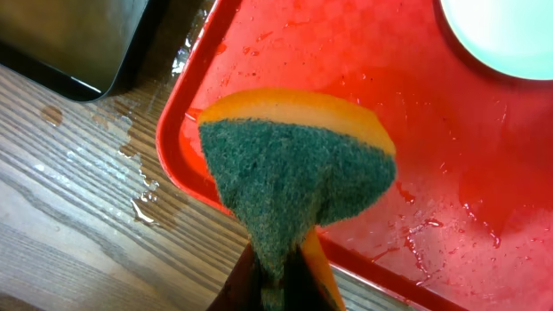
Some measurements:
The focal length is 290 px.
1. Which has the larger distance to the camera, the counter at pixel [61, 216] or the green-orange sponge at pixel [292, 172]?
the counter
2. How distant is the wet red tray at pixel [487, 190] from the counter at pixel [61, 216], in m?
~0.379 m
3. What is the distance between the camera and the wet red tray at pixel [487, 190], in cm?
~25.1 cm
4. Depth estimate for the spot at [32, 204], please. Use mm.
~254 mm
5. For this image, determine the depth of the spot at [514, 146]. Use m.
~0.245 m
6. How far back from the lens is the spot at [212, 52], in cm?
~23.2 cm
